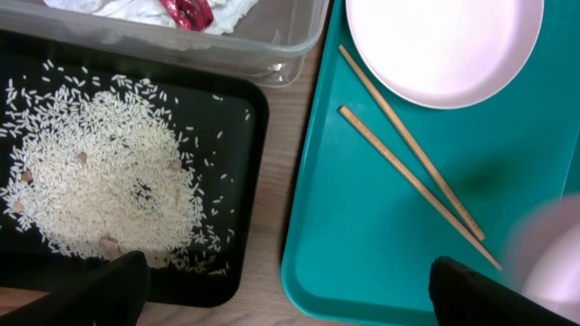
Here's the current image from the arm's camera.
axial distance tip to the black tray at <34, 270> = 0.112m
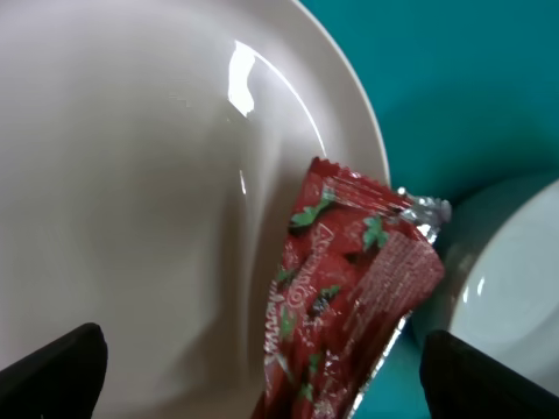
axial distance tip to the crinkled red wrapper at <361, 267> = 0.028m
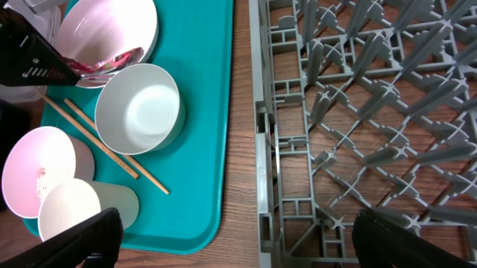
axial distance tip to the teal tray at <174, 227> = 0.158m
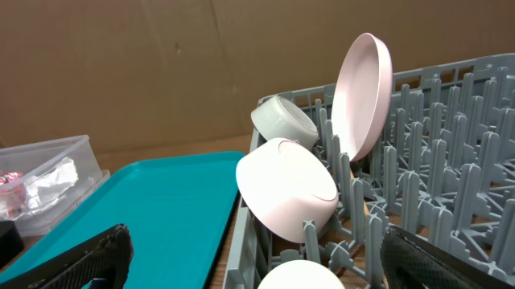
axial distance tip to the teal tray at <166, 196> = 0.314m
